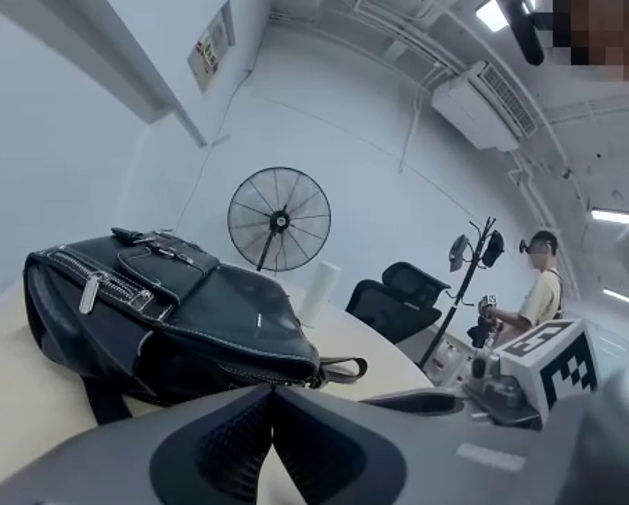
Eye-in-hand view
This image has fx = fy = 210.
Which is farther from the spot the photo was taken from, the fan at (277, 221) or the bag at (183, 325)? the fan
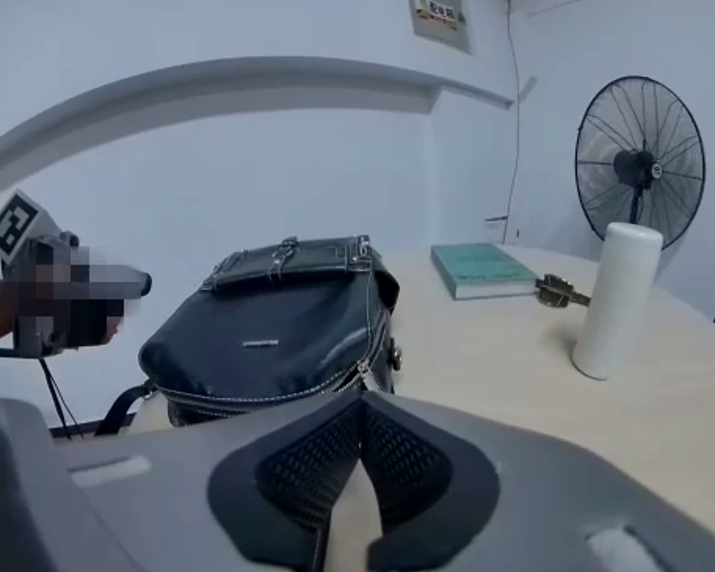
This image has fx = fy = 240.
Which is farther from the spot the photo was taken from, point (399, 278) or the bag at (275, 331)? point (399, 278)
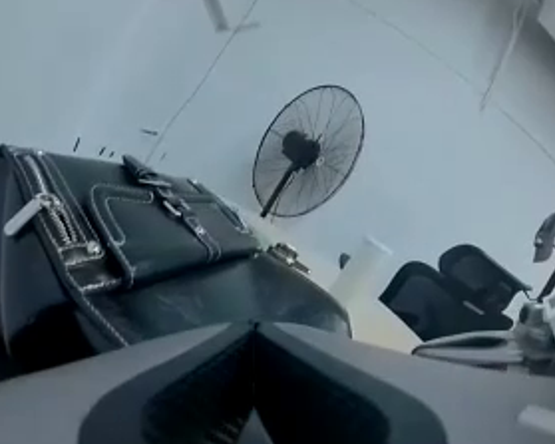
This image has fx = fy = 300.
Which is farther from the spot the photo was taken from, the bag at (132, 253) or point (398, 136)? point (398, 136)
